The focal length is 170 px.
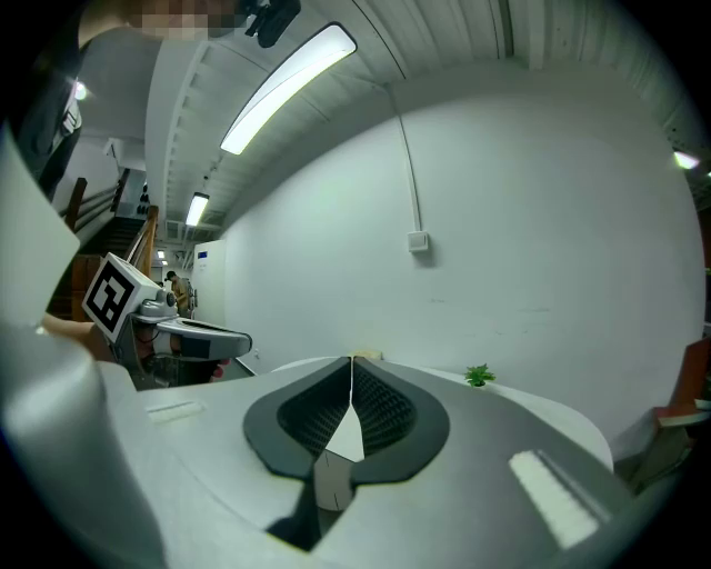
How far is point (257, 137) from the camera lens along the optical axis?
3.979 ft

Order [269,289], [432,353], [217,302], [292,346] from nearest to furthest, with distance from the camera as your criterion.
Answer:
[432,353] < [292,346] < [269,289] < [217,302]

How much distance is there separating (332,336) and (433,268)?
71.7 cm

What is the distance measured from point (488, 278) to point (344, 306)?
2.424 ft

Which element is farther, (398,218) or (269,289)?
(269,289)

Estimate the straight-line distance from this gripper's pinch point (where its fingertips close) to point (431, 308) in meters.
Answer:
0.694

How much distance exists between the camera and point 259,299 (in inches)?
63.57

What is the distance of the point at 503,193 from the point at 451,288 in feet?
1.555

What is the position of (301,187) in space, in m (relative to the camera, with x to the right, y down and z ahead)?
(-0.452, -0.763, 1.250)

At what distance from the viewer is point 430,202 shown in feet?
2.328

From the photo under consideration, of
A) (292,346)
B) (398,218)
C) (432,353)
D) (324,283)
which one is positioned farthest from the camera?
(292,346)

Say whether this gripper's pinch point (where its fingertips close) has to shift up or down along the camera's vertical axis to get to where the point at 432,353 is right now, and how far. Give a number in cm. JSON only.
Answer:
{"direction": "down", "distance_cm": 28.7}

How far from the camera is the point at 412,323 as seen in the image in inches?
29.58

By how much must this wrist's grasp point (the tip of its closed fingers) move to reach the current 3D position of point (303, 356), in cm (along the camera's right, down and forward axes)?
(-39.6, 53.7, 108.5)

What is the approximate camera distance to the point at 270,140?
1.300m

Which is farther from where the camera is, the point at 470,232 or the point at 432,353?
the point at 432,353

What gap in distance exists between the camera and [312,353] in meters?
1.134

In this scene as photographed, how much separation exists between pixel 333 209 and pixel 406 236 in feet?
1.734

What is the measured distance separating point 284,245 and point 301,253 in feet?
0.841

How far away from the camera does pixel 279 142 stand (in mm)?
1355

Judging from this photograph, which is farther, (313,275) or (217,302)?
(217,302)

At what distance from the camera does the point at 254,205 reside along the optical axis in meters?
1.801

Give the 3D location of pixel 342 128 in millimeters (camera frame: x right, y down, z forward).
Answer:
(-104, -1158, 1026)

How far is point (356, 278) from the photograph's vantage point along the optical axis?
0.934m

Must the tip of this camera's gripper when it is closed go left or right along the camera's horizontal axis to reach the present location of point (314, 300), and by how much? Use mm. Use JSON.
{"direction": "left", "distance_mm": 276}

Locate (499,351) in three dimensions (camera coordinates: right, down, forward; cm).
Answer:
(58.5, 29.6, 53.2)

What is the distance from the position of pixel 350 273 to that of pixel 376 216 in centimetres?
35.1
